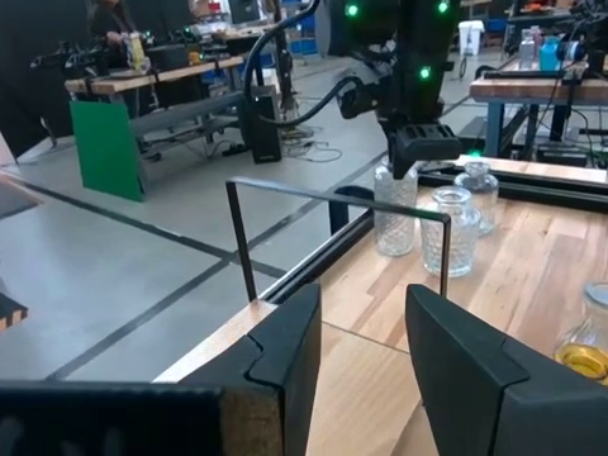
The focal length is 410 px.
Q: Compare the depth of the point at (19,276) and the point at (234,55). Which is farther?
A: the point at (234,55)
Q: From this vantage point, how far off is the point at (595,297)?
A: 0.27 meters
Q: Pick the nearer of the point at (188,245) and the point at (61,48).
A: the point at (188,245)
Q: How far is the point at (139,369) from me, looking through this camera?
A: 1.62 meters
Q: I want to know how far the point at (511,265) is from the camera.
A: 0.50 meters
Q: How far is the point at (595,297) located from the point at (139,369)?
A: 1.66 meters
Q: How far apart are the point at (19,276) and the point at (234,55) in real space, point to point?
A: 2.51 meters
